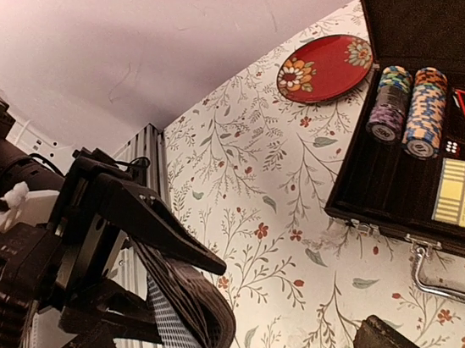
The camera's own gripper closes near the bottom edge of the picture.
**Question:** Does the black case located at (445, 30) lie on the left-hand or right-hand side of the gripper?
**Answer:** Hmm, right.

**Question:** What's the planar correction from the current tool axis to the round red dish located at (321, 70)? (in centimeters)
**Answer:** It's 13.8 cm right and 8.3 cm up in the gripper's frame.

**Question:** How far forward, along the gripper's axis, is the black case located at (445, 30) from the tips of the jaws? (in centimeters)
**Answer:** I'd say 21.4 cm.

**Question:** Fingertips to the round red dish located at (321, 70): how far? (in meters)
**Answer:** 0.414 m.

